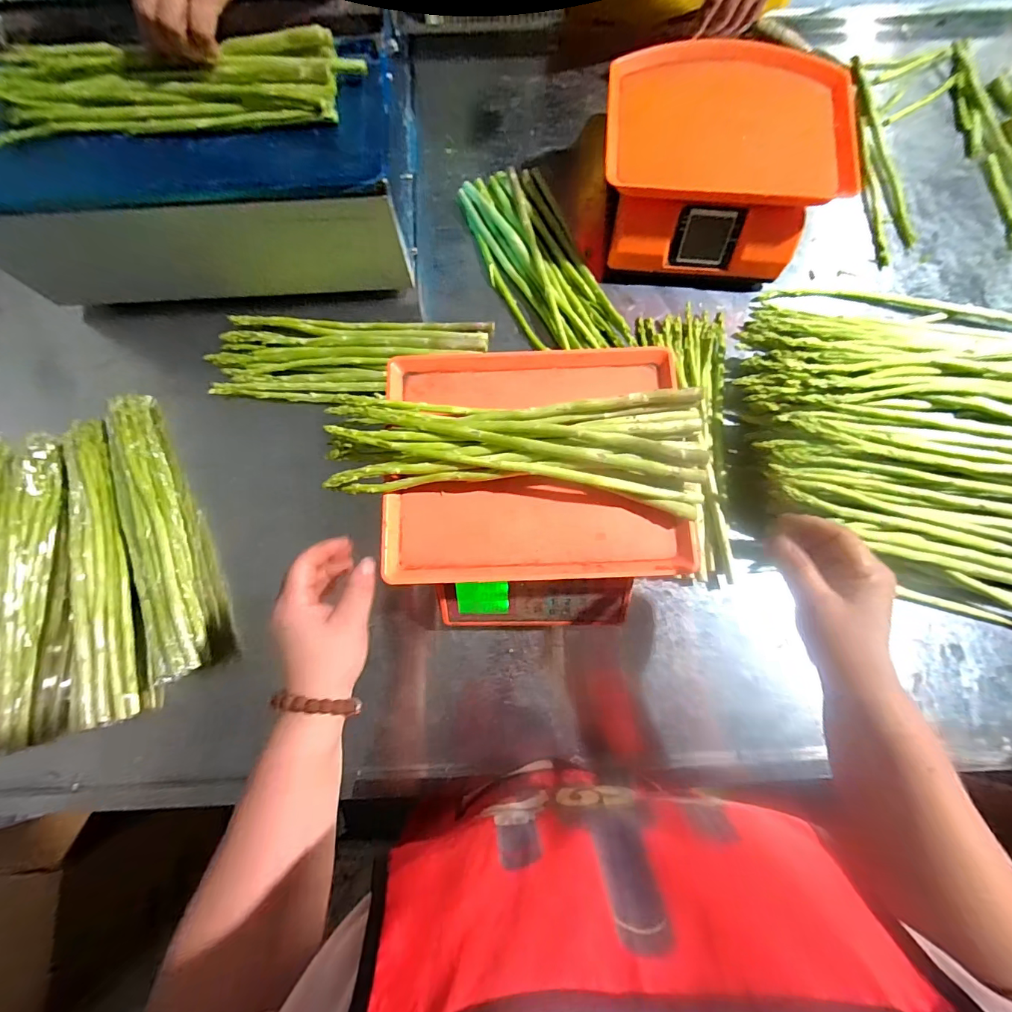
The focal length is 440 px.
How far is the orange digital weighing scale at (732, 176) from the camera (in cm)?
56.8
